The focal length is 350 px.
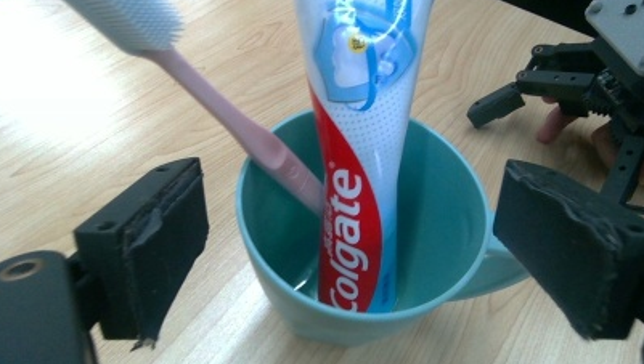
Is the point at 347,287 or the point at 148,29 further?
the point at 347,287

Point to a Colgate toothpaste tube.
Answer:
(358, 149)

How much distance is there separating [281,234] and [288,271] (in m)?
0.029

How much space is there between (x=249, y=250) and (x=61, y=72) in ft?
0.917

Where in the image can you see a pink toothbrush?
[230, 116]

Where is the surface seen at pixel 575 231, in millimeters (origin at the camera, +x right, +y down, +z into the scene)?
(52, 10, 69)

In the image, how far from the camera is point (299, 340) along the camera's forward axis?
0.184m

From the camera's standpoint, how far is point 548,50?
0.820 feet

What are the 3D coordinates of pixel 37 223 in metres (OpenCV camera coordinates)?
(-0.168, 0.025, 0.207)

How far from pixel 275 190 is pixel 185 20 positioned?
27.2 centimetres

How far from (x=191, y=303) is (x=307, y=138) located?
0.114 meters

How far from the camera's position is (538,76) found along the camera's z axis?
0.810 feet

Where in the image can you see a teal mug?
(444, 222)

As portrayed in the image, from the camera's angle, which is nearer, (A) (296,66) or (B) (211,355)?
(B) (211,355)

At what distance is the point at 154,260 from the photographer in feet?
0.240

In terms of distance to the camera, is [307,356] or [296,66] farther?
[296,66]

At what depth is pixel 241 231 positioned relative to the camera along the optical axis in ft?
0.322

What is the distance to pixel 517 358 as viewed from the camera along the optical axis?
7.37 inches

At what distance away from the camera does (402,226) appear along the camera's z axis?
0.166m

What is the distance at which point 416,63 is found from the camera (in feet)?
0.356
